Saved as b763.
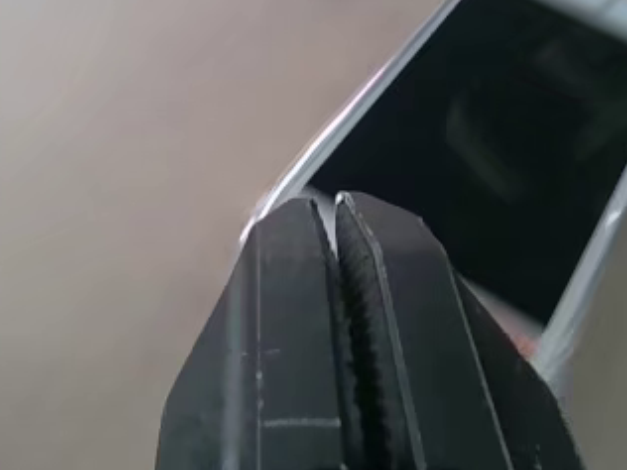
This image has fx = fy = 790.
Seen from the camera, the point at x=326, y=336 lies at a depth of 2.7 inches.
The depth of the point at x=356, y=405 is 2.6 inches.
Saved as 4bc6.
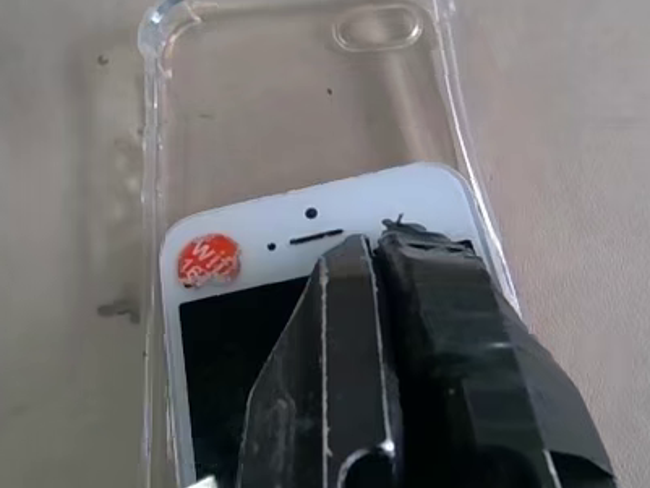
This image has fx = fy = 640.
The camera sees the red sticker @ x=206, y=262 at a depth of 4.4 inches.
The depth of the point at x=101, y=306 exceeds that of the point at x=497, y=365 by 2.2 inches.
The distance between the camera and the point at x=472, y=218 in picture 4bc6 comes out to 4.4 inches.
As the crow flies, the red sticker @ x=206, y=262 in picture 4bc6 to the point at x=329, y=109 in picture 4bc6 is 1.6 inches.
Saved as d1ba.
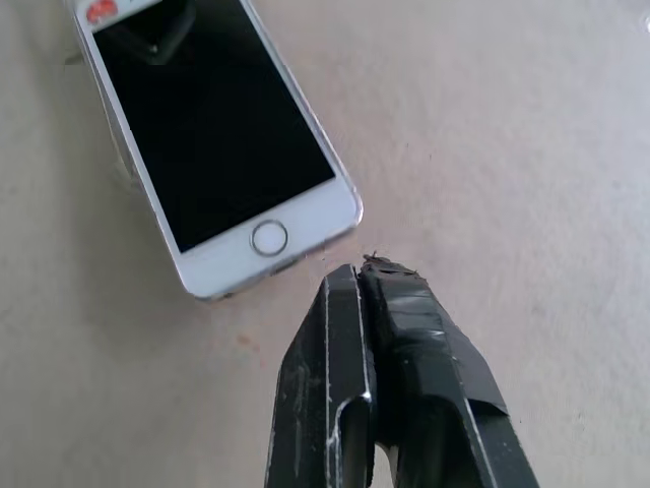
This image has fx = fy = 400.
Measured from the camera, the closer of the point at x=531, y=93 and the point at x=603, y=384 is the point at x=603, y=384.
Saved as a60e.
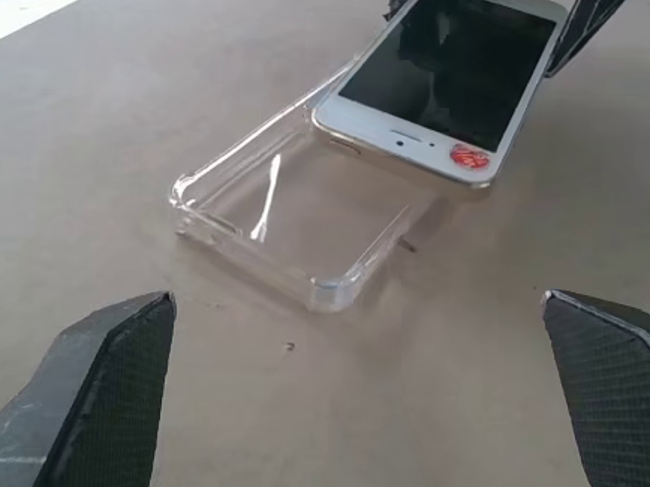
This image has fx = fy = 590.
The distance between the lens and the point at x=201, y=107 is 8.2 inches.
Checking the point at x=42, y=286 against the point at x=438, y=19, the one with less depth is the point at x=42, y=286.
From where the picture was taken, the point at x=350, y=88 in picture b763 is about 6.7 inches away.
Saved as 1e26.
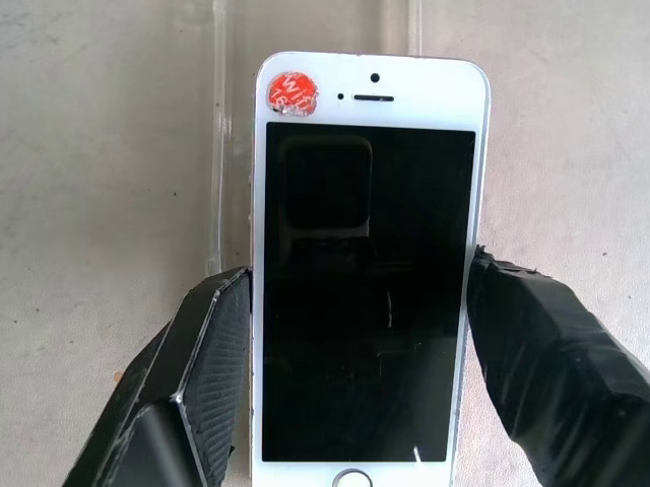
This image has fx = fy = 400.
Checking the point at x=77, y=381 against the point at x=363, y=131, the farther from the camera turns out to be the point at x=77, y=381.
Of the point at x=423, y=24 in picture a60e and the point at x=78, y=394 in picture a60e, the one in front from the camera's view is the point at x=78, y=394 in picture a60e.
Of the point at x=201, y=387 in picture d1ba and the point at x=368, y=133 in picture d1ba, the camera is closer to the point at x=201, y=387 in picture d1ba.
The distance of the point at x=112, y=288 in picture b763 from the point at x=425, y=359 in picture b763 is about 3.0 inches.
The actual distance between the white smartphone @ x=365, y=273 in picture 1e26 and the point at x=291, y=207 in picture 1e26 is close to 0.9 inches.
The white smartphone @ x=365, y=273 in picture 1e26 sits 3.8 inches from the camera.
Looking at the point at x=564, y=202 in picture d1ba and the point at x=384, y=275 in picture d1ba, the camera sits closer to the point at x=384, y=275 in picture d1ba.
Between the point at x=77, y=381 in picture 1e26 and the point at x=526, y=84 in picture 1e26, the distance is 6.4 inches.
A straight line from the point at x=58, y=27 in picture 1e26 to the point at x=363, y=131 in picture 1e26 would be 3.7 inches long.
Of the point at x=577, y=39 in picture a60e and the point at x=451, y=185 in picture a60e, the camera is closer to the point at x=451, y=185 in picture a60e.
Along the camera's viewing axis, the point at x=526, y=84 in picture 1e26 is 4.8 inches out.
